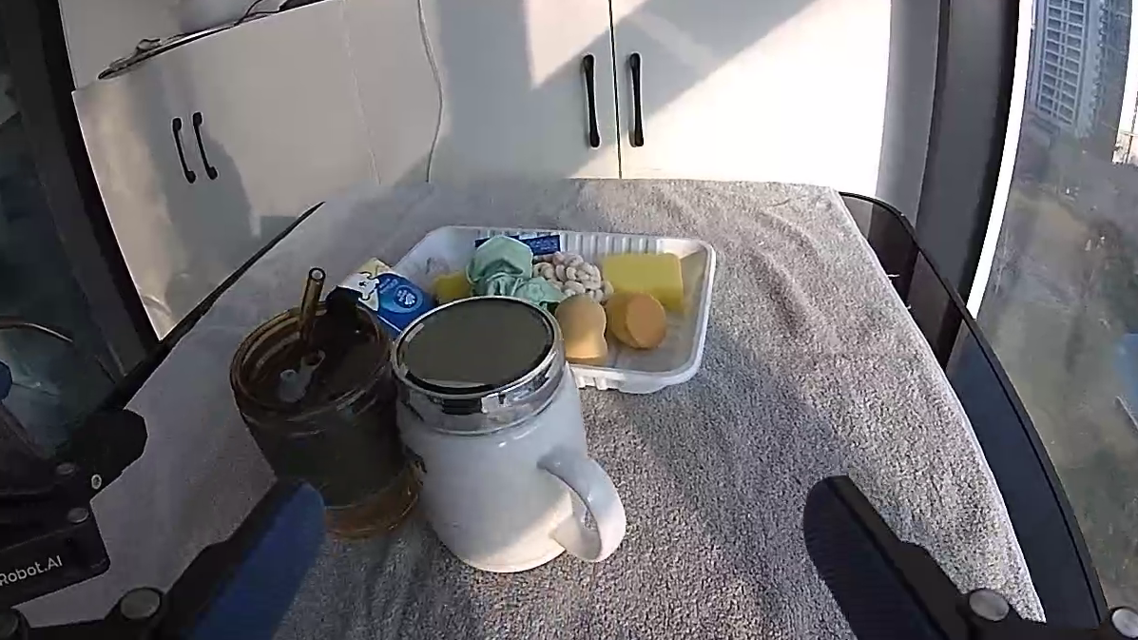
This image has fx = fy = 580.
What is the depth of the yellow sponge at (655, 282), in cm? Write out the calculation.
True size ≈ 5.8 cm
Opposite edges: (608, 282), (682, 282)
Size in pixels = 682 − 608 = 74 px
Depth = focal length × true size / size in pixels = 580 × 5.8 / 74 = 45.5 cm
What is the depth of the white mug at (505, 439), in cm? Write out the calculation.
True size ≈ 7.5 cm
Opposite edges: (421, 470), (580, 412)
Size in pixels = √((580 − 421)² + (470 − 412)²) = 169 px
Depth = focal length × true size / size in pixels = 580 × 7.5 / 169 = 25.7 cm
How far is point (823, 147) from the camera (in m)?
0.738
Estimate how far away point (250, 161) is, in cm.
90.2
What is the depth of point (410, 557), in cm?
29.0
